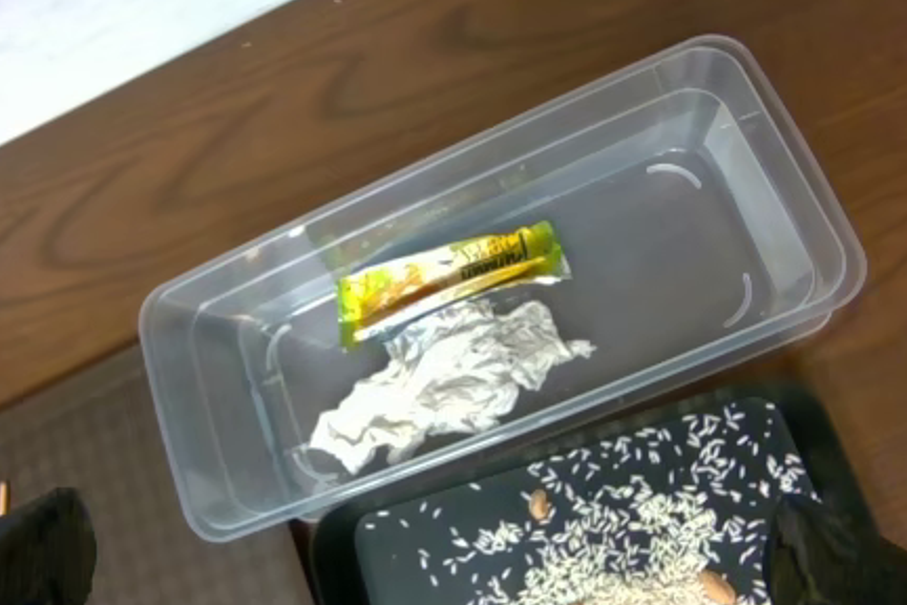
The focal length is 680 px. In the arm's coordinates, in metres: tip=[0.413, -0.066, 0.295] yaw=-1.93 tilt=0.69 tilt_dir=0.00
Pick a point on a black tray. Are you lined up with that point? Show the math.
Black tray: at (784, 406)
Spot straight below the gripper: (572, 475)
Gap right in the picture ≈ 0.110 m
Gap up in the picture ≈ 0.037 m
Picture right, in the arm's axes = (cos(yaw), sin(yaw)) = (cos(-1.93), sin(-1.93)) = (-0.352, -0.936)
Picture up, in the arm's axes = (-sin(yaw), cos(yaw)) = (0.936, -0.352)
Move = gap right * picture right + gap up * picture up = 0.110 * (-0.352, -0.936) + 0.037 * (0.936, -0.352) = (-0.004, -0.116) m
Target = tip + move = (0.413, -0.066) + (-0.004, -0.116) = (0.409, -0.182) m
Length of the move = sqrt((-0.004)^2 + (-0.116)^2) = 0.116 m
Lined up (within 0.02 m)? 0.116 >= 0.02, so no
